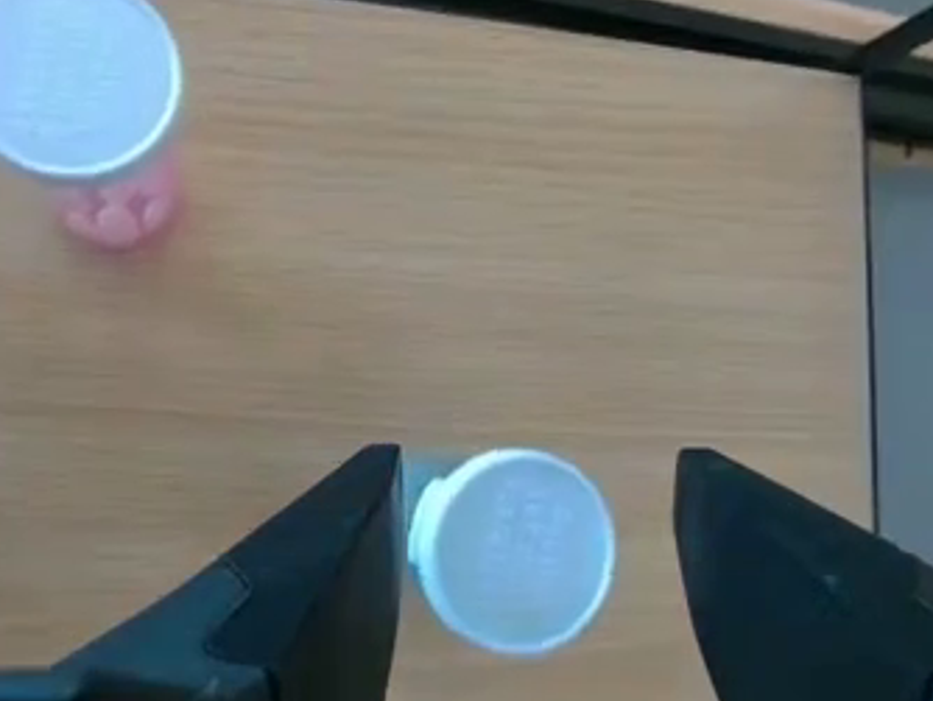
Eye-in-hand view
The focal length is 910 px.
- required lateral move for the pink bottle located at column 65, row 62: Left
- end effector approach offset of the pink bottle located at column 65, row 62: 1.6 cm
